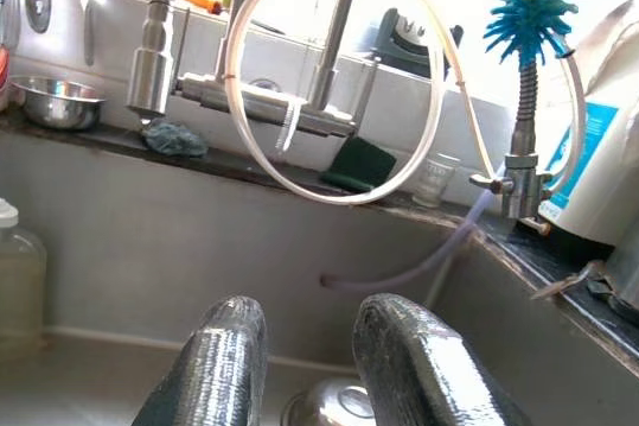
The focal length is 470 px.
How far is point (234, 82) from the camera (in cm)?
44.4
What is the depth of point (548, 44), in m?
0.328
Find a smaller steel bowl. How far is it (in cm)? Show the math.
Pixel: (57, 103)
Edges: (15, 96), (98, 112)
Apparent size = √((98 - 15)² + (112 - 96)²) = 85 px
Actual size ≈ 7.6 cm
Depth = focal length · actual size / apparent size = 470 · 7.6 / 85 = 42.0 cm
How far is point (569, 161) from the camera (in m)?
0.422
